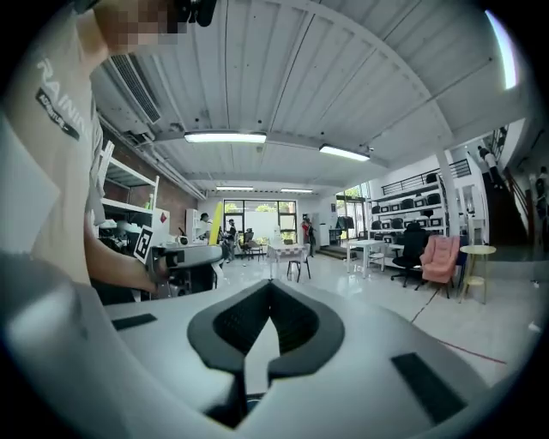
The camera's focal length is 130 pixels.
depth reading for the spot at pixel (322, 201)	17.9 feet
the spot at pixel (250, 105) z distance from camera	4.9 feet
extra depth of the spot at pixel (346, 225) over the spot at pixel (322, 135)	11.3 feet
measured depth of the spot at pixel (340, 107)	4.7 feet
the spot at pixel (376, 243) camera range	8.4 feet
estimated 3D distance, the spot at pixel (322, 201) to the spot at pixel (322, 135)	12.1 feet
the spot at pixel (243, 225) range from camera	17.1 feet
